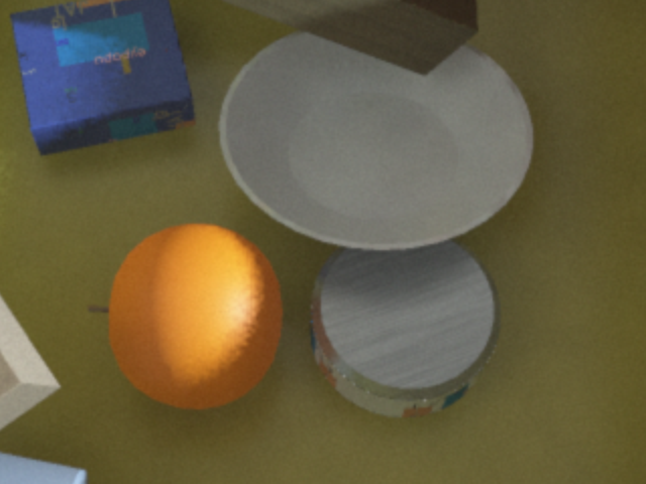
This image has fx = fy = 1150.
Operator: Compute the norm of the vector from the surface at [103, 388] to the plate located at [374, 142]. Give it in metres. A rough figure will do. Tell me briefly.
Robot: Somewhere around 0.17m.
Operator: Roughly how far is the surface at [217, 89] from the surface at [418, 351] in the actual scene, in metres? A rough figure will do. Tell me briefly.
Robot: They're about 0.18m apart.
Operator: How far into the scene is the surface at [13, 434], counting from the camera, in metres? A rough figure will do. Tell me briefly.
Robot: I'd estimate 0.51m.
Operator: Depth reading at the surface at [632, 458], in metres? A rough figure will do. Tell me briefly.
Robot: Estimated at 0.52m.
Operator: How far off is the plate located at [374, 142] from whoever took this picture, in metres? A rough figure will do. Tell me briefly.
Robot: It's 0.55m away.
Operator: Find the depth of the surface at [469, 166]. Give it in metres. A rough figure will do. Tell me briefly.
Robot: I'd estimate 0.54m.
Operator: What distance is there between the surface at [13, 434] and the surface at [632, 458], in metres? A rough figure will do. Tell me briefly.
Robot: Estimated: 0.28m.
